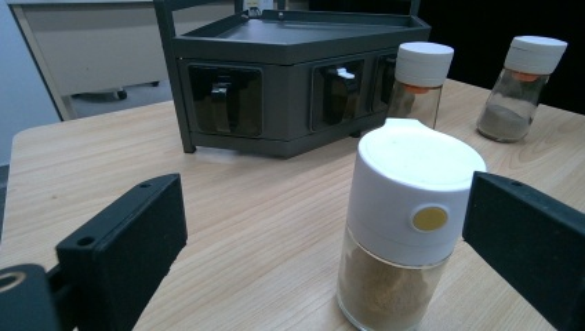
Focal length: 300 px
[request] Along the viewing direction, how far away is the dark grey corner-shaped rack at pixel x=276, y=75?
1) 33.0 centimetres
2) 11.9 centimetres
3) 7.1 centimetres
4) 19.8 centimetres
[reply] 1) 33.0 centimetres
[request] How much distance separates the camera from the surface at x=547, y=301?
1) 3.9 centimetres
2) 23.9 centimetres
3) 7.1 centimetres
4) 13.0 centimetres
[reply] 3) 7.1 centimetres
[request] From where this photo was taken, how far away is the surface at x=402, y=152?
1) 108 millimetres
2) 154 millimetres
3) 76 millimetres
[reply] 2) 154 millimetres
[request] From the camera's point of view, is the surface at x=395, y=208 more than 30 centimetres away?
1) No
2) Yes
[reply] 1) No
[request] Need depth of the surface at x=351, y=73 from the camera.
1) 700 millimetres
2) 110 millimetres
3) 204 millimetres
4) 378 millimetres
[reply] 4) 378 millimetres
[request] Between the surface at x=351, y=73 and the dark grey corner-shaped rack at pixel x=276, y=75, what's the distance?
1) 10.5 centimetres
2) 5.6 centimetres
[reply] 1) 10.5 centimetres
